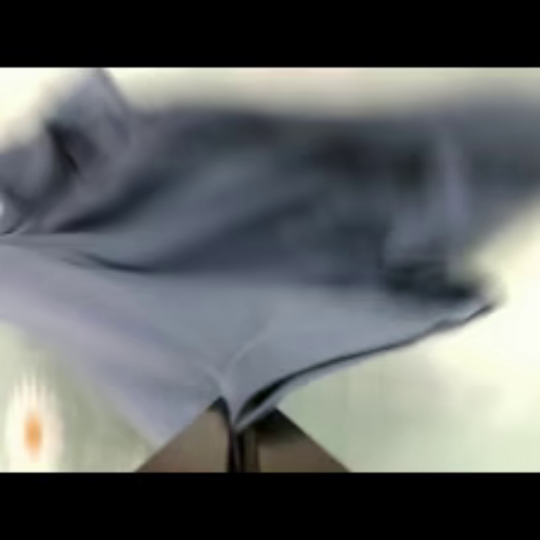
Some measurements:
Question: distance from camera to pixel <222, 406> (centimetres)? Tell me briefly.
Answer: Measured from the camera, pixel <222, 406> is 17.9 centimetres away.

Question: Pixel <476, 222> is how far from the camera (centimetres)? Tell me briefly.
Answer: The z-distance from the camera to pixel <476, 222> is 37.0 centimetres.

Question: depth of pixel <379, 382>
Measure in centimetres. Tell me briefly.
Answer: In this image, the depth of pixel <379, 382> is roughly 41.6 centimetres.

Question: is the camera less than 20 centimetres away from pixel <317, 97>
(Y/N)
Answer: N

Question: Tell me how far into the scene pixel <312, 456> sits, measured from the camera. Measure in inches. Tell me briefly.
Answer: From the viewpoint of this photo, pixel <312, 456> is 5.4 inches away.

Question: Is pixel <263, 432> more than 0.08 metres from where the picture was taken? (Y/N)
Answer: Y

